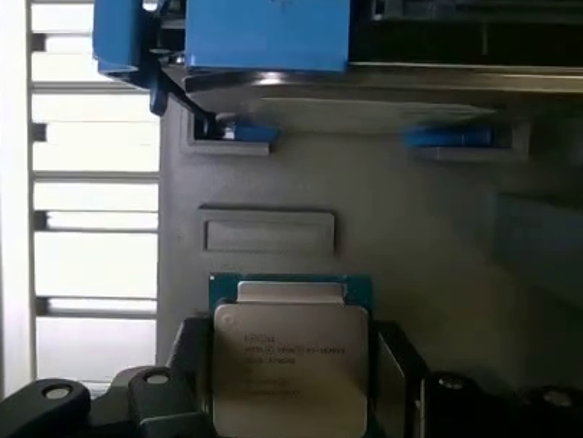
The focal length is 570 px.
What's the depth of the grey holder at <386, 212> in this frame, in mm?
248 mm

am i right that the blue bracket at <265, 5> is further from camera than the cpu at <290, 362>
no

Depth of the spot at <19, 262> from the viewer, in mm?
252 mm

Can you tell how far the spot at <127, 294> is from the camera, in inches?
10.1 in

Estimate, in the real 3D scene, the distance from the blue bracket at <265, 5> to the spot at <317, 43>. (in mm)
10 mm

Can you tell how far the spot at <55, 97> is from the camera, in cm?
24.3 cm

